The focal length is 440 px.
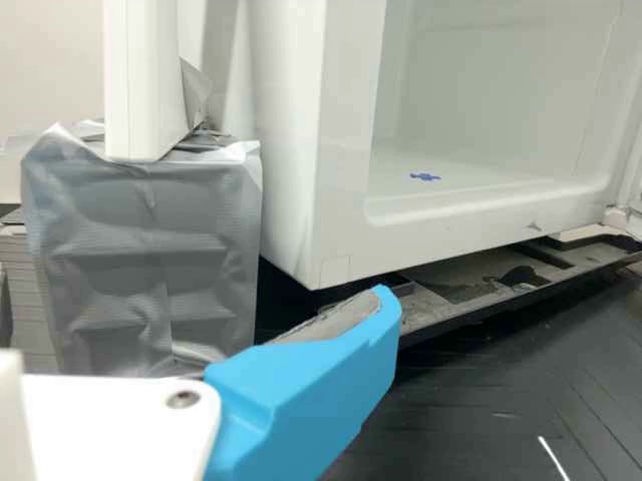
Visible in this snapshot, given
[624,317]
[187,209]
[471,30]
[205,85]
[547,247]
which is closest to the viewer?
[187,209]

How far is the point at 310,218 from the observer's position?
0.22m

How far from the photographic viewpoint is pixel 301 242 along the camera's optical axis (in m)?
0.23

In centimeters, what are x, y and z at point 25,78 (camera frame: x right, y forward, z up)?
(-56.3, 83.0, 30.5)

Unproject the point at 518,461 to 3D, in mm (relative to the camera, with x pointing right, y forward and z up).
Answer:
(81, 185, -93)

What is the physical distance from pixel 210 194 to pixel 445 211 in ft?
0.49

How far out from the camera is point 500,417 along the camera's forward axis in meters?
0.21

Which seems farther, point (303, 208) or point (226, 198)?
point (303, 208)

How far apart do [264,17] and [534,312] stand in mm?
253

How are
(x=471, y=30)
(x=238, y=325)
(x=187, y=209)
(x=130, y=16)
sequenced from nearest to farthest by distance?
(x=130, y=16)
(x=187, y=209)
(x=238, y=325)
(x=471, y=30)

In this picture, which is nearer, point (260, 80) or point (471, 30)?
point (260, 80)

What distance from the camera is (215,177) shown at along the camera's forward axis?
191mm

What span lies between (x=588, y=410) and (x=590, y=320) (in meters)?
0.10

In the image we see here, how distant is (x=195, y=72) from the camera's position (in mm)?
235

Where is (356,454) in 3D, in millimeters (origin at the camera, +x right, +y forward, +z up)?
(13, 185, -90)

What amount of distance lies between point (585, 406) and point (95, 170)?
250mm

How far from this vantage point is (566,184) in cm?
37.5

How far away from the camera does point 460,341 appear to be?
10.40 inches

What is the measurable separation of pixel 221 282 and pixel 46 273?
7.2 centimetres

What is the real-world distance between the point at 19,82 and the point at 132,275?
859mm

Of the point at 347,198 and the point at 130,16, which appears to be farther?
the point at 347,198

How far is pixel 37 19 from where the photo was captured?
798 millimetres

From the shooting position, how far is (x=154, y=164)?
18.3 cm
